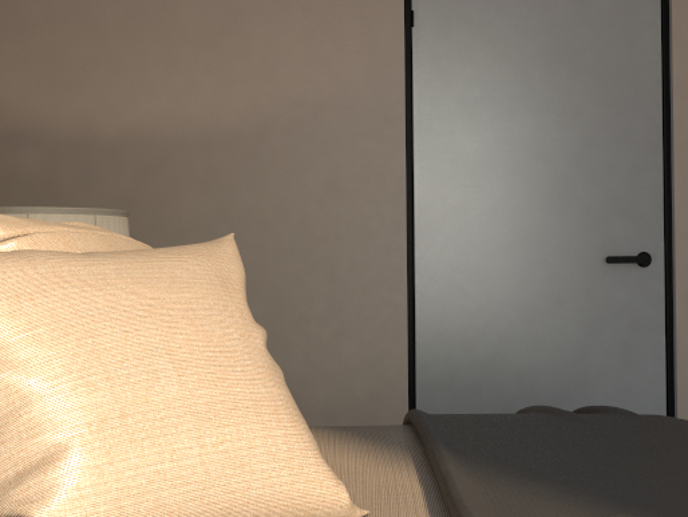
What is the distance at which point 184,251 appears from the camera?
1.58 m

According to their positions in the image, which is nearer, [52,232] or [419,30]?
[52,232]

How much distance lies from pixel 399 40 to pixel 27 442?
3208 millimetres

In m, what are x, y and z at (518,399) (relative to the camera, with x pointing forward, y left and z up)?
(4.32, -0.64, -0.52)

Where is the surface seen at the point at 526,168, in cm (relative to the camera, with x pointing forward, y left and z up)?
(433, -68, 34)

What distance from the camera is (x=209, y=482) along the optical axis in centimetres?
135

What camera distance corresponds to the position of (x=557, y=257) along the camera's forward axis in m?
4.33

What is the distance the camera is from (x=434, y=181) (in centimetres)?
434

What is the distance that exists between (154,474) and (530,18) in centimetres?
335

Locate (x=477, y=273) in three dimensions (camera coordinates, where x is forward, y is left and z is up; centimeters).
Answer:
(433, -49, -6)

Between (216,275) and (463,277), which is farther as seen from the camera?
(463,277)

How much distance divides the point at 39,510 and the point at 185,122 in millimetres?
3168

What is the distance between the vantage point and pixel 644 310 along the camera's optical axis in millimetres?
4317

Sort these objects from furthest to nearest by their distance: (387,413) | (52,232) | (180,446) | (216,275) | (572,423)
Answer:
(387,413)
(572,423)
(52,232)
(216,275)
(180,446)

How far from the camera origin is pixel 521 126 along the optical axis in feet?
14.2

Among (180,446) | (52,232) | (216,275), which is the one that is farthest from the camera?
(52,232)

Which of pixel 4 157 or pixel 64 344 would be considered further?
pixel 4 157

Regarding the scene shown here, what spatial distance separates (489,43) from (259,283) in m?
1.21

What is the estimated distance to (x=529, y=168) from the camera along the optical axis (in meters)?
4.33

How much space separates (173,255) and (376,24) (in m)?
2.89

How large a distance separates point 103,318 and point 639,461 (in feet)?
2.83

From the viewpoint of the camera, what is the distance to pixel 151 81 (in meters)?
4.31

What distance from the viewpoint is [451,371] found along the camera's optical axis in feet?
14.2
